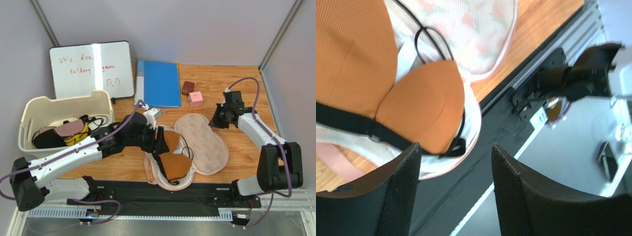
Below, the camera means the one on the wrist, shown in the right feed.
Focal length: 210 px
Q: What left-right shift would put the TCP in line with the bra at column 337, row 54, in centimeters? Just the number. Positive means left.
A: 13.2
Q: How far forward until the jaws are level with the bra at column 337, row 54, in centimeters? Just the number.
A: 12.4
